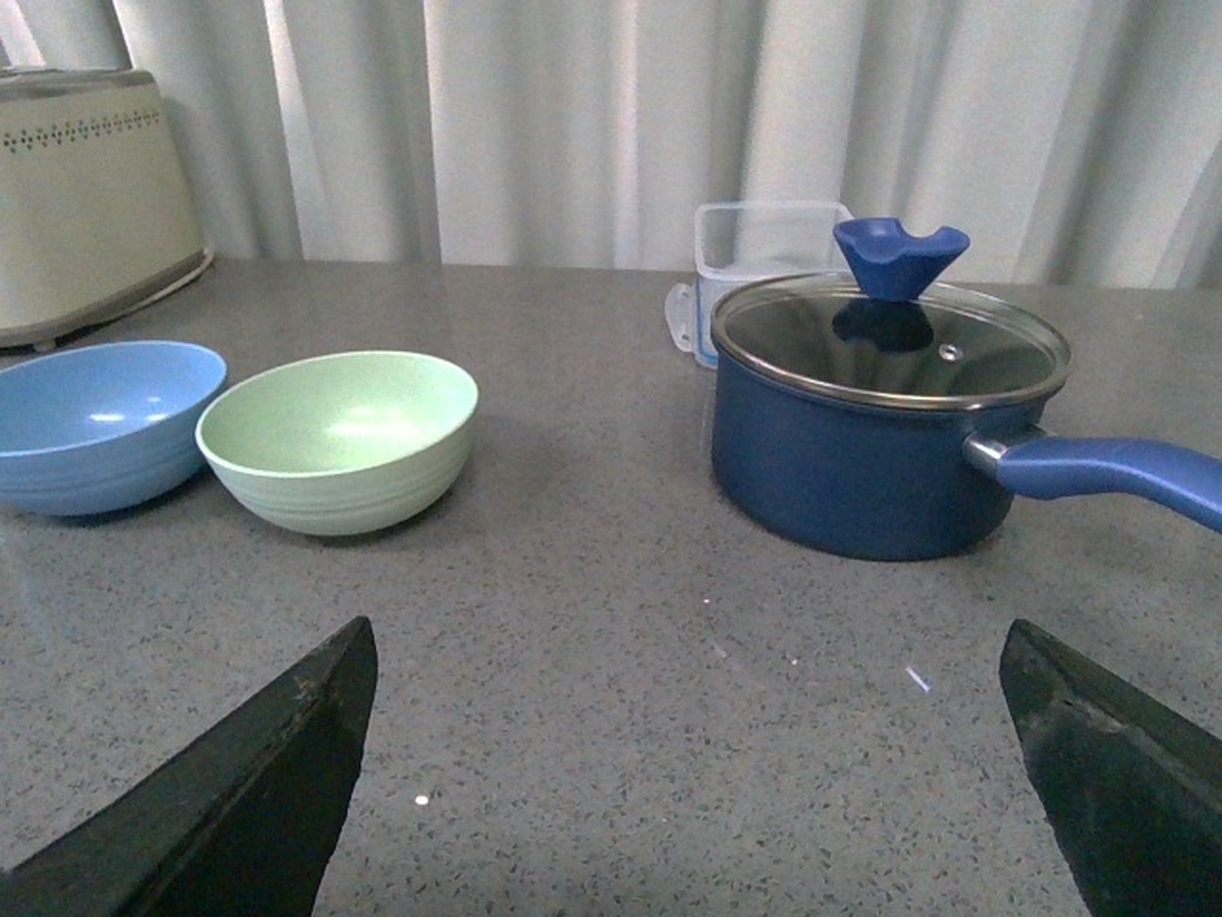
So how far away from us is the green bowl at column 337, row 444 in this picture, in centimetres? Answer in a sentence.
Looking through the camera, the green bowl at column 337, row 444 is about 44.1 cm away.
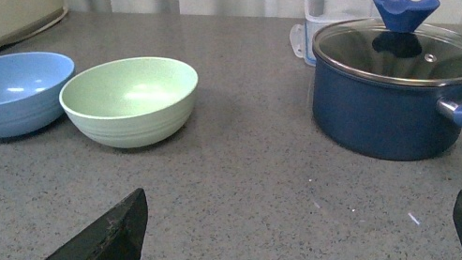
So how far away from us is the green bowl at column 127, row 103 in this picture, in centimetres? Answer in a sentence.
Looking through the camera, the green bowl at column 127, row 103 is about 44.0 cm away.
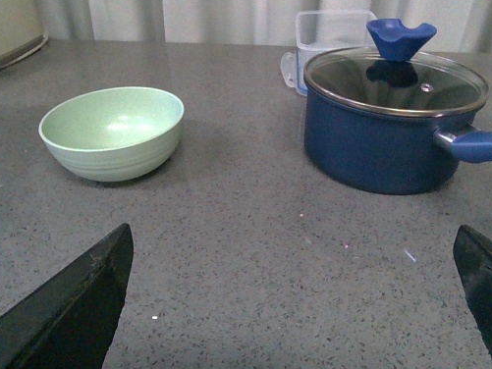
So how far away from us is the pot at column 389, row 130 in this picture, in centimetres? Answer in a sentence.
Looking through the camera, the pot at column 389, row 130 is about 32.9 cm away.
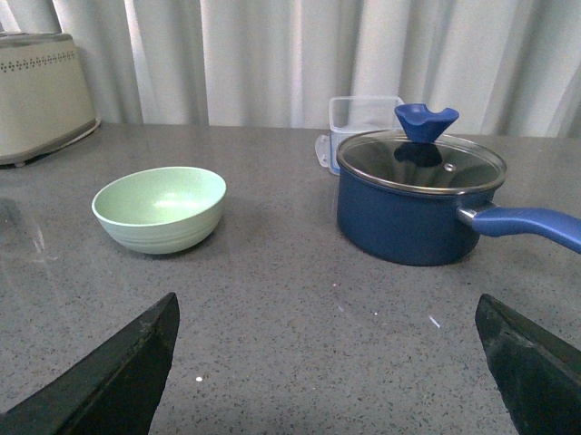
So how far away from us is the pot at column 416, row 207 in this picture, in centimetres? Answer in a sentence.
Looking through the camera, the pot at column 416, row 207 is about 33.0 cm away.
